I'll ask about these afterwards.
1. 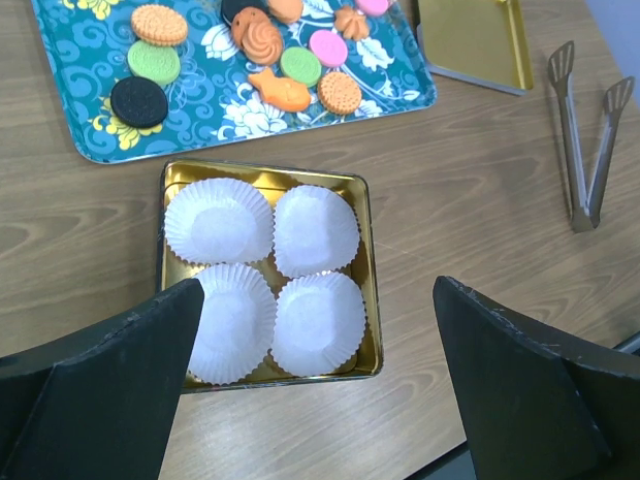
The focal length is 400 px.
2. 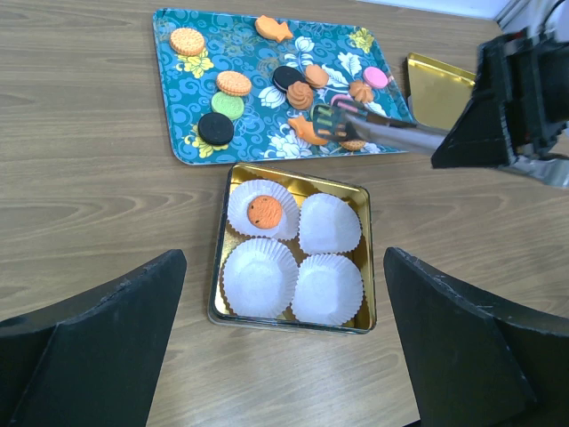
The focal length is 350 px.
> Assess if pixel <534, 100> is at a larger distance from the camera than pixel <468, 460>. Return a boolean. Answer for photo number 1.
true
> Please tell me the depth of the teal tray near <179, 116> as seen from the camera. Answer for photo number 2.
about 44 cm
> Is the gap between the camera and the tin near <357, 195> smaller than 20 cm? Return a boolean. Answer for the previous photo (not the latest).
false
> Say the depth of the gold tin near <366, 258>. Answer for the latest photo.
about 40 cm
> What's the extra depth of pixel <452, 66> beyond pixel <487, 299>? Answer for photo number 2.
about 57 cm
